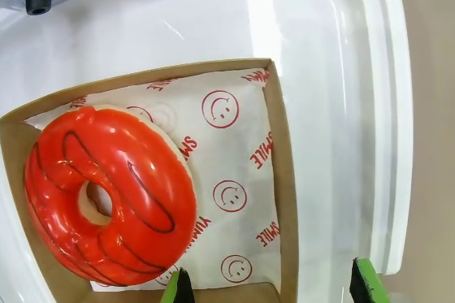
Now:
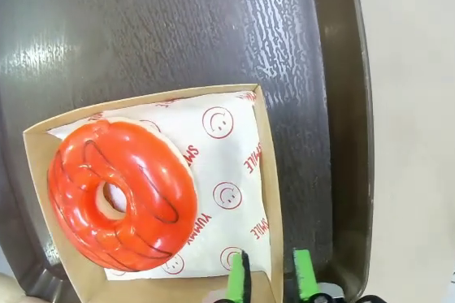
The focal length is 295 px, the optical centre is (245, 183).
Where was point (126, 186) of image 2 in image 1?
moved
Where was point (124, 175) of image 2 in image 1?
moved
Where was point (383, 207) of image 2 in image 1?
[441, 277]
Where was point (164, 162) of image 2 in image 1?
moved
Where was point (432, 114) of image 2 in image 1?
out of view
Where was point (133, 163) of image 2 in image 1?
moved
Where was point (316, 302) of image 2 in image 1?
on the gripper
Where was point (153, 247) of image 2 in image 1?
moved
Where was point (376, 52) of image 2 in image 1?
out of view
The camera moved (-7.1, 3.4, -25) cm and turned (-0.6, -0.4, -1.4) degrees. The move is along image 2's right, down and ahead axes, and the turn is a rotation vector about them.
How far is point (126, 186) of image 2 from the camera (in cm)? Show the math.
In image 1: it moved, so can't triangulate
Depth by eye ≈ 13.3 cm
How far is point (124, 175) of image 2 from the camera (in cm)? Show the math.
In image 1: it moved, so can't triangulate
Depth by eye ≈ 13.1 cm
